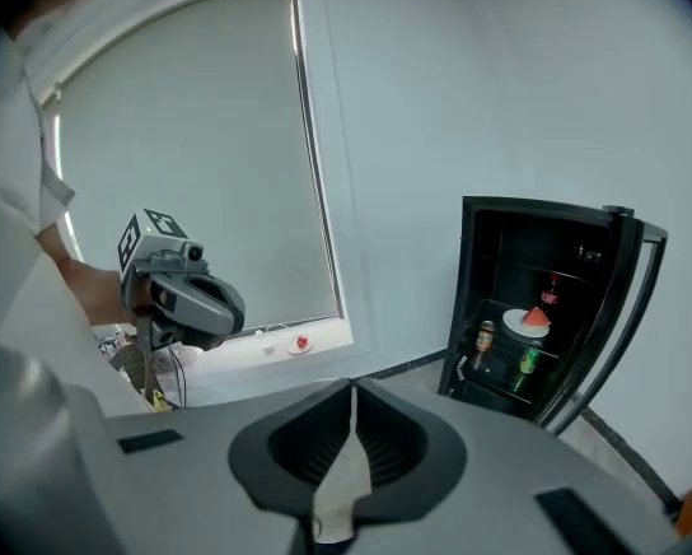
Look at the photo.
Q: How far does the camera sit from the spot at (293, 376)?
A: Approximately 98.6 cm.
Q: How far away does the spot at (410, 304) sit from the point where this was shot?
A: 97.2 cm, roughly.
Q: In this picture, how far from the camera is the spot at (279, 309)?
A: That's 106.5 cm.
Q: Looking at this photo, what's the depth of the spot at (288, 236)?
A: It's about 91.4 cm away.
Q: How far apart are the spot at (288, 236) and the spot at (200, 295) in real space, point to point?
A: It's about 80.3 cm.
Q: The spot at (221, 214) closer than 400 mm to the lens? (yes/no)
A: no
